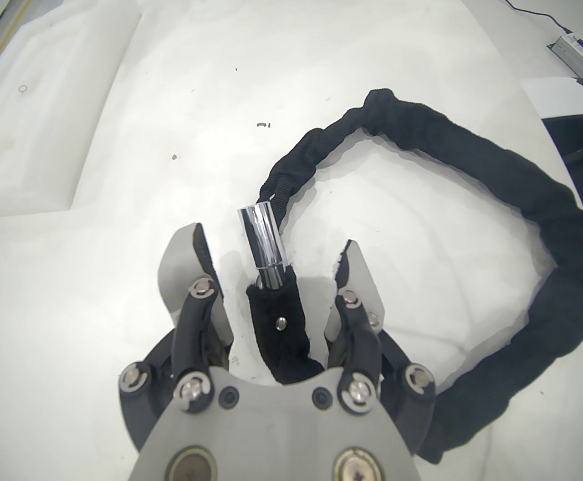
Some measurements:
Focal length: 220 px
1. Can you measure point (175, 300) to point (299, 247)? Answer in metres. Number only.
0.086
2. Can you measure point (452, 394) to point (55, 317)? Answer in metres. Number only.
0.291
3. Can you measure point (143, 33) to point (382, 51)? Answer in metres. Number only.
0.294
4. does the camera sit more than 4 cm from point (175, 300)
yes
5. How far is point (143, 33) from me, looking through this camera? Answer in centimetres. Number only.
25.7
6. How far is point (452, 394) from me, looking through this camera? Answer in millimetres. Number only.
105
